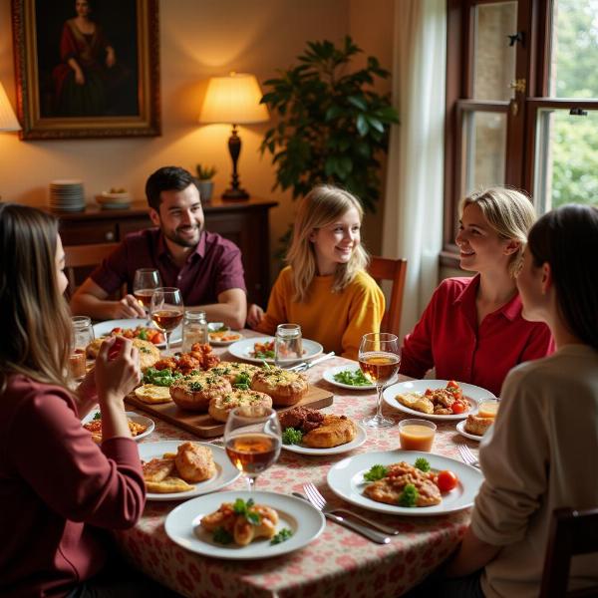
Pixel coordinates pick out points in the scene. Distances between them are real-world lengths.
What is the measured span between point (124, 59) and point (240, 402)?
3.24 metres

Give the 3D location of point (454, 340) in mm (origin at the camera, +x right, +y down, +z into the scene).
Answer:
(469, 124, 2732)

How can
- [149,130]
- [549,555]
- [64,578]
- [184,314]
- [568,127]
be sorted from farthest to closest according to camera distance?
[149,130], [568,127], [184,314], [64,578], [549,555]

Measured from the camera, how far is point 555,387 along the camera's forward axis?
1.56 metres

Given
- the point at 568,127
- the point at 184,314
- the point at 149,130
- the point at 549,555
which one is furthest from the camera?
the point at 149,130

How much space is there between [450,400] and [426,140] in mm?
2770

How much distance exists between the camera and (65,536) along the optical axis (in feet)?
5.62

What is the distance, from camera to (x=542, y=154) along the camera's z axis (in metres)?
4.41

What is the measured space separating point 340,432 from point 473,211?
93 centimetres

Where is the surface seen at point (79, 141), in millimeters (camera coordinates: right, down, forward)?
(-1183, -850, 4895)

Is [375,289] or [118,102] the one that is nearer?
[375,289]

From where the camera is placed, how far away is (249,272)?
16.9 feet

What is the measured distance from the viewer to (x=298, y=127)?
192 inches

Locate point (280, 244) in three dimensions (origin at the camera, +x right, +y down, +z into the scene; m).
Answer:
(-0.11, -0.33, 5.60)

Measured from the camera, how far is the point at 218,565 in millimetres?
1546

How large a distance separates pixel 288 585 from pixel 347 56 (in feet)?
13.3

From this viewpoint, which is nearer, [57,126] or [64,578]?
[64,578]

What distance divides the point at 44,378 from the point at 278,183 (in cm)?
352

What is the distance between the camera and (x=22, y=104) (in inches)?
182

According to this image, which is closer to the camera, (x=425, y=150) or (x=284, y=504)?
(x=284, y=504)

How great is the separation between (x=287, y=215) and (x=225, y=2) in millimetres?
1302

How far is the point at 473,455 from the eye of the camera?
1.99m

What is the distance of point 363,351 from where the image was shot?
2.19 metres
